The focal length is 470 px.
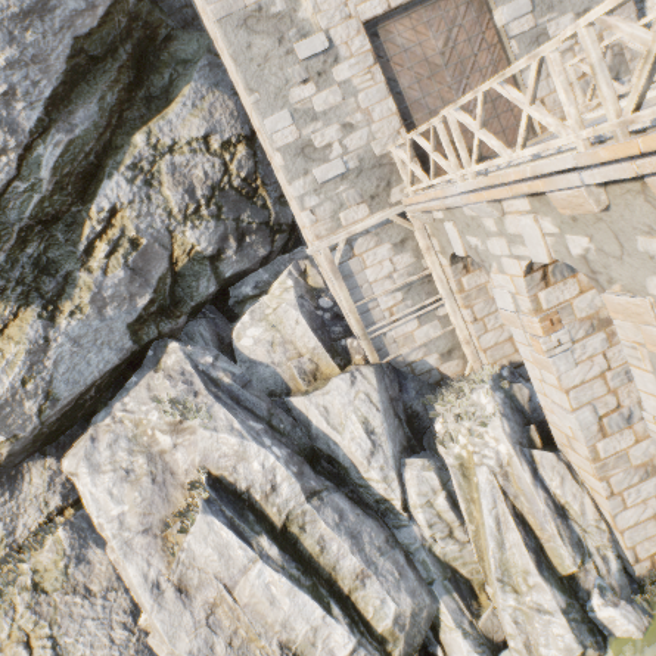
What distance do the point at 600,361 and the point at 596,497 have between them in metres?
2.80

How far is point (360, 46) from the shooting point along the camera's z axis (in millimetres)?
10348

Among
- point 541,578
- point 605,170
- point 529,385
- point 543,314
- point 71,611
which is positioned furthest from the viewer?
point 529,385

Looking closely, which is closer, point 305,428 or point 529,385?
point 305,428

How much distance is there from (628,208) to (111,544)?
10.8 m

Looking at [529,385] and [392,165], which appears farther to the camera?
[529,385]

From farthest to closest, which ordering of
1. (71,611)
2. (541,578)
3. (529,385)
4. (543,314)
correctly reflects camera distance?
(529,385), (71,611), (541,578), (543,314)

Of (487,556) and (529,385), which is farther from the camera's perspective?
(529,385)

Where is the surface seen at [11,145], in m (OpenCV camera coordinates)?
(-6.82, -3.94, 9.41)

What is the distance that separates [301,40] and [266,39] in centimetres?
79

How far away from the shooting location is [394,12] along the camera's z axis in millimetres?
10507

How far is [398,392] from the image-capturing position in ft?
38.1

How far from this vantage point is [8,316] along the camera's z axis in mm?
9840

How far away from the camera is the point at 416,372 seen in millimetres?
12038

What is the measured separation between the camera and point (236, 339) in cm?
1188

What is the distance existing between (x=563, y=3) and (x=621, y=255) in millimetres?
8661

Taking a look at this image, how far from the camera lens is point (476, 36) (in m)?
10.9

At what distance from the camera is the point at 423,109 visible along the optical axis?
11029mm

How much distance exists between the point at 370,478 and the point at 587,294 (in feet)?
18.3

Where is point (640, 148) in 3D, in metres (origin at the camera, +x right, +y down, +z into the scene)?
(2.76, -1.61, 4.33)

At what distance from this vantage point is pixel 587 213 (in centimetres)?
559

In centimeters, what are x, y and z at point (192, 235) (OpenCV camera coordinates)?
(-341, -234, 1143)

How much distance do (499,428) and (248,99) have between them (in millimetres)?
8948
